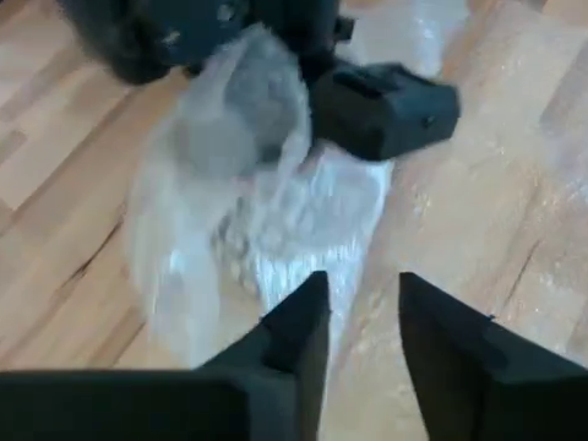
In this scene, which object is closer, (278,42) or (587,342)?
(278,42)

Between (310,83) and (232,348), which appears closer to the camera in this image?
(232,348)

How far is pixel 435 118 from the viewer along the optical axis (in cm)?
14.6

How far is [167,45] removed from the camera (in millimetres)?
134

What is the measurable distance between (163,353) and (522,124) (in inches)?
12.74

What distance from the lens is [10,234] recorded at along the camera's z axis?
33.3 centimetres

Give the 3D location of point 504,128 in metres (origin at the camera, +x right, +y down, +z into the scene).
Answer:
(0.169, -0.074, 0.304)

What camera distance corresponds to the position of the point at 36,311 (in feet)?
1.011

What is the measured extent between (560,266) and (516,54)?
0.186 metres

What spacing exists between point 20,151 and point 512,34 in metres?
0.438

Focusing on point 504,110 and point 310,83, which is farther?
point 504,110

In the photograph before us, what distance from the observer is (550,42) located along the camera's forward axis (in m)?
0.324

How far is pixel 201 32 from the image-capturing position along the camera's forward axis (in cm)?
13.9

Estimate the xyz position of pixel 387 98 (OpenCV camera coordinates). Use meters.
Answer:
(0.033, -0.042, 0.135)

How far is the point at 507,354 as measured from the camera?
59mm

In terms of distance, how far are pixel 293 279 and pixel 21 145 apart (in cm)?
27.3

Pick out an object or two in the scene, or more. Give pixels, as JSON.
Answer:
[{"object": "wrap", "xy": [256, 210]}]

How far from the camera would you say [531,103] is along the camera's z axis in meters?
0.308
